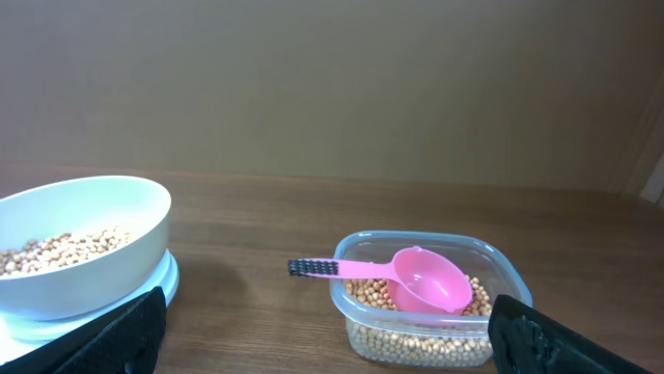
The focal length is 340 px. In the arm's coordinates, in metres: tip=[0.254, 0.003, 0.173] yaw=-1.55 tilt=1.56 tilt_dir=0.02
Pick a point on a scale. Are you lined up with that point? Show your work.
Scale: pixel (26, 334)
Where the gripper would land if lowered vertically: below the picture
Offset right in the picture ~ -0.233 m
Offset up in the picture ~ 0.116 m
Picture right, in the arm's axes = (cos(yaw), sin(yaw)) = (cos(-1.55), sin(-1.55)) = (0.021, -1.000)
Picture up, in the arm's axes = (-sin(yaw), cos(yaw)) = (1.000, 0.021)
Move = offset right * picture right + offset up * picture up = -0.233 * (0.021, -1.000) + 0.116 * (1.000, 0.021) = (0.111, 0.235) m
New position = tip + move = (0.254, 0.003) + (0.111, 0.235) = (0.365, 0.238) m
Length of the move = sqrt(0.111**2 + 0.235**2) = 0.260 m
Lined up (within 0.02 m)? 0.260 >= 0.02, so no
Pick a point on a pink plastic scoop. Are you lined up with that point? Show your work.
Pink plastic scoop: pixel (430, 289)
Where the gripper would land if lowered vertically: below the picture
Offset right in the picture ~ 0.103 m
Offset up in the picture ~ 0.180 m
Picture right, in the arm's axes = (cos(yaw), sin(yaw)) = (cos(-1.55), sin(-1.55)) = (0.021, -1.000)
Picture up, in the arm's axes = (-sin(yaw), cos(yaw)) = (1.000, 0.021)
Move = offset right * picture right + offset up * picture up = 0.103 * (0.021, -1.000) + 0.180 * (1.000, 0.021) = (0.182, -0.099) m
New position = tip + move = (0.254, 0.003) + (0.182, -0.099) = (0.436, -0.096) m
Length of the move = sqrt(0.182**2 + (-0.099)**2) = 0.207 m
Lined up (within 0.02 m)? 0.207 >= 0.02, so no
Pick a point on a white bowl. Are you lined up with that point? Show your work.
White bowl: pixel (75, 206)
Where the gripper would land if lowered vertically: below the picture
Offset right in the picture ~ -0.270 m
Offset up in the picture ~ 0.243 m
Picture right, in the arm's axes = (cos(yaw), sin(yaw)) = (cos(-1.55), sin(-1.55)) = (0.021, -1.000)
Picture up, in the arm's axes = (-sin(yaw), cos(yaw)) = (1.000, 0.021)
Move = offset right * picture right + offset up * picture up = -0.270 * (0.021, -1.000) + 0.243 * (1.000, 0.021) = (0.237, 0.275) m
New position = tip + move = (0.254, 0.003) + (0.237, 0.275) = (0.491, 0.278) m
Length of the move = sqrt(0.237**2 + 0.275**2) = 0.363 m
Lined up (within 0.02 m)? 0.363 >= 0.02, so no
